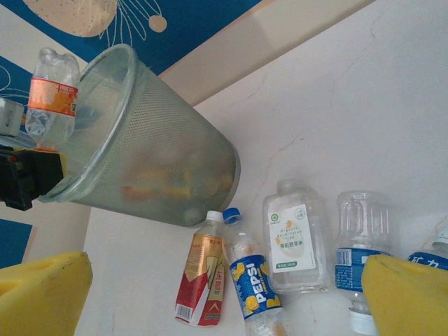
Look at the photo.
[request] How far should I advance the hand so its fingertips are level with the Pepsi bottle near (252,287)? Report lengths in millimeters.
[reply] 196
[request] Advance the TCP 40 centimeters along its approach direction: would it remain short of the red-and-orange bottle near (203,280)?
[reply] no
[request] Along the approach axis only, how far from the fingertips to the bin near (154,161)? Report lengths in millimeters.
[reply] 273
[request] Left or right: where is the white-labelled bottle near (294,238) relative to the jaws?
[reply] right
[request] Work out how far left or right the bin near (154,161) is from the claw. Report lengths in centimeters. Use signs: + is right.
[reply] -9.8
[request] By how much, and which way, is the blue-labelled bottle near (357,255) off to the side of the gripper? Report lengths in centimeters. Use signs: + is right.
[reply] +15.1
